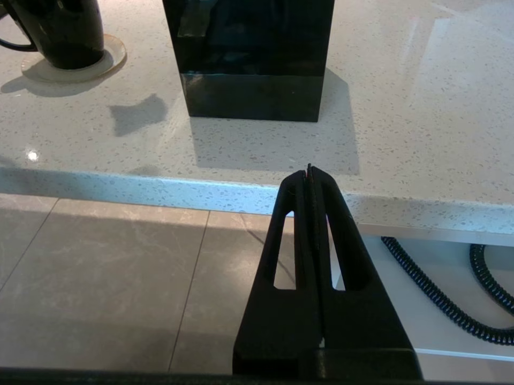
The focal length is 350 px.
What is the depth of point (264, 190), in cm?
29.3
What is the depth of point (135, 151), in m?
0.317
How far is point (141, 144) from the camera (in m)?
0.323
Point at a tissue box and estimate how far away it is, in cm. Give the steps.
Location: (251, 59)
Endpoints: (176, 61), (326, 61)
Apparent size = 326 - 176 = 150 px
Actual size ≈ 12.4 cm
Distance from the camera = focal length × actual size / apparent size = 350 × 12.4 / 150 = 28.9 cm
